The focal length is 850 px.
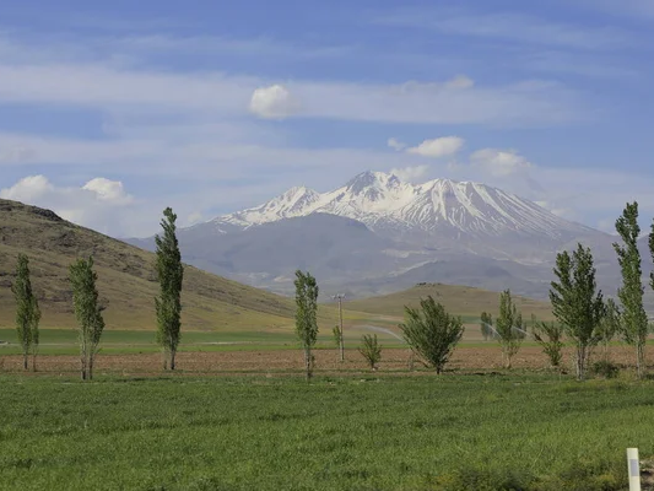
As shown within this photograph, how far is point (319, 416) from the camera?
3650cm

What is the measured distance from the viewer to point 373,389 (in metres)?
50.6

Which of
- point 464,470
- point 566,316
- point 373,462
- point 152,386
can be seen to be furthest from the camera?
point 566,316

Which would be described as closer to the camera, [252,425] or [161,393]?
[252,425]

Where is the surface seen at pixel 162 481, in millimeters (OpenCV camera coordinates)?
(-4166, 5986, 21531)

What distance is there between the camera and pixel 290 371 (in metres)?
74.2

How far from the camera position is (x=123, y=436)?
30.3 metres

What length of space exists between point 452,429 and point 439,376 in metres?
33.8

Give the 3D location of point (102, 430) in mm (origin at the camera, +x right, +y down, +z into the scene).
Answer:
(-8562, 7042, 32406)

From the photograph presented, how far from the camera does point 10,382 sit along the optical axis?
60.8 m

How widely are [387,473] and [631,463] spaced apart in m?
7.14

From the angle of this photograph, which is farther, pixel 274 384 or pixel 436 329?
pixel 436 329

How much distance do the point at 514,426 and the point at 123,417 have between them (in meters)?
16.2

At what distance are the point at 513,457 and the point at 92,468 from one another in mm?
11790

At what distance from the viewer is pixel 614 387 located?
49.2 m

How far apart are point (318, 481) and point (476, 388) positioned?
31.7 meters

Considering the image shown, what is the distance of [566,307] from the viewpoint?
65.1 m

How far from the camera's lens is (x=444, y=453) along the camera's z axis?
24831mm

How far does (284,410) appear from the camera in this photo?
38.7 metres

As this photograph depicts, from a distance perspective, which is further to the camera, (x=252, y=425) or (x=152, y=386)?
(x=152, y=386)

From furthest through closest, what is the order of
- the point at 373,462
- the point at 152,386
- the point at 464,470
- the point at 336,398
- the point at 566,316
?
1. the point at 566,316
2. the point at 152,386
3. the point at 336,398
4. the point at 373,462
5. the point at 464,470

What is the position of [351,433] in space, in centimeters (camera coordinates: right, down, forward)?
(88, 676, 3047)

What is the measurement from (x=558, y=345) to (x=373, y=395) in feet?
112
